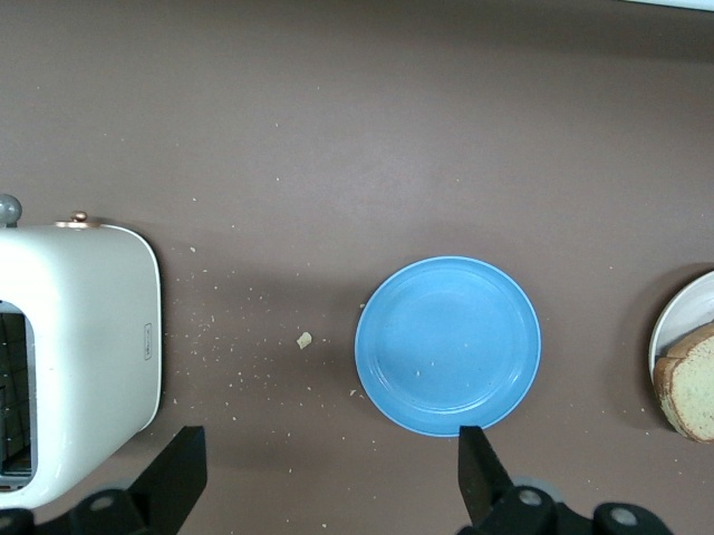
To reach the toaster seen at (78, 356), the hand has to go left.
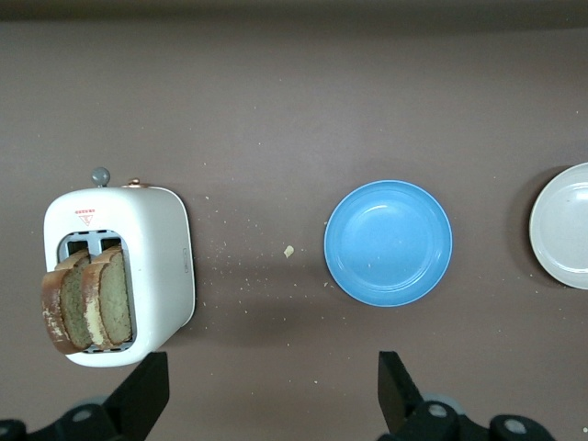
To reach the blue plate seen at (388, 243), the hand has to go right.
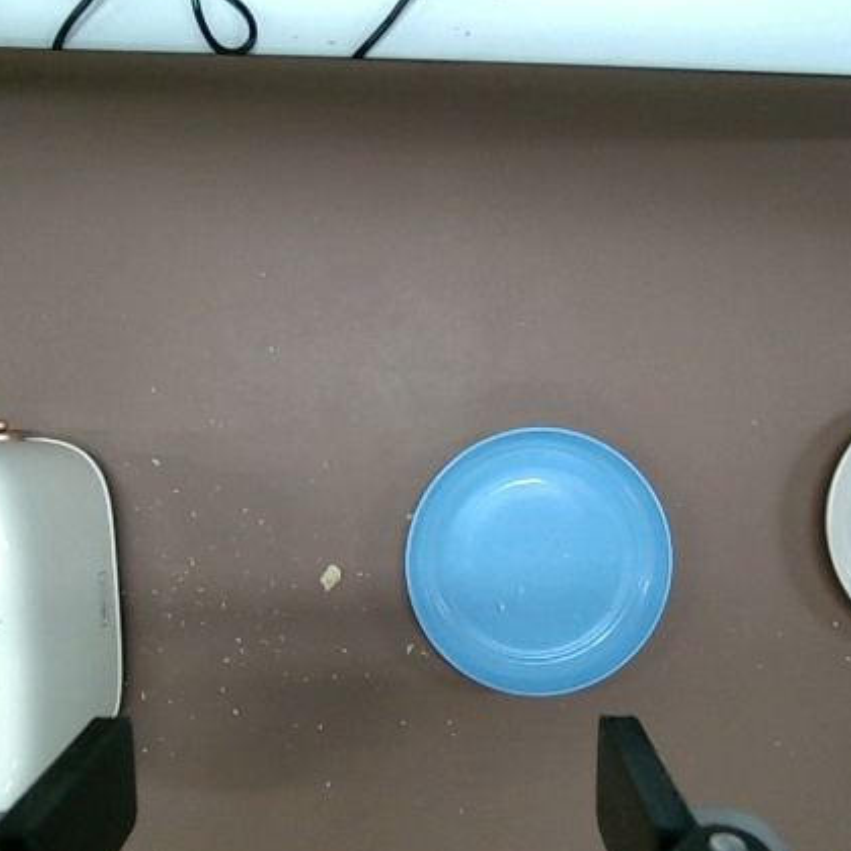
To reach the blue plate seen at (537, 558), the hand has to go right.
